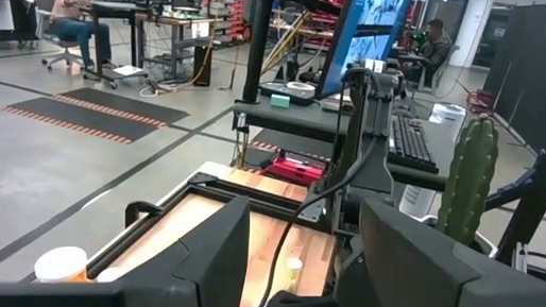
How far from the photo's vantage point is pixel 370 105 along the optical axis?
48.9cm

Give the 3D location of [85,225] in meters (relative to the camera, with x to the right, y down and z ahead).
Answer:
(-1.082, 0.417, 1.979)

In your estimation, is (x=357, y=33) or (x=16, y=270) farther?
(x=16, y=270)

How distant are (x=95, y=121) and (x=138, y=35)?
1617mm

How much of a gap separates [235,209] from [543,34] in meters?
5.015

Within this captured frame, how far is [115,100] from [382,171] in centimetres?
395.3

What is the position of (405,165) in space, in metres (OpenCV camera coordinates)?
(0.395, 0.035, 1.024)

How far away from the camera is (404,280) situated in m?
0.077

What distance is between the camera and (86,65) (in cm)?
437.7

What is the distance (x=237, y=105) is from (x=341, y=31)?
1.321ft

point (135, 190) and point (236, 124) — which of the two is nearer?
point (236, 124)

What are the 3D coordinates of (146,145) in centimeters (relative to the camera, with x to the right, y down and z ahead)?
(-109.9, -7.4, 298.0)

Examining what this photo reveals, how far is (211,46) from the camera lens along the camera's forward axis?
468.9cm

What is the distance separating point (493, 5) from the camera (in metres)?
4.639

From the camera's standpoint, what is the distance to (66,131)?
9.908ft

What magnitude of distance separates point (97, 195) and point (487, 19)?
5.221 meters

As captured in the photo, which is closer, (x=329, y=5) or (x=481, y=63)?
(x=329, y=5)

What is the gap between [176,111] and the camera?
3834mm

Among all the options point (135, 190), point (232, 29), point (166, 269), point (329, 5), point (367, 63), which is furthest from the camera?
point (232, 29)

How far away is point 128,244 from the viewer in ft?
2.201

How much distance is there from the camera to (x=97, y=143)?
9.483 ft

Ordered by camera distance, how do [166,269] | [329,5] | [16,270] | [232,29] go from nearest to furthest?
[166,269], [329,5], [16,270], [232,29]

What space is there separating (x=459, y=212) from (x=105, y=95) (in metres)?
4.173
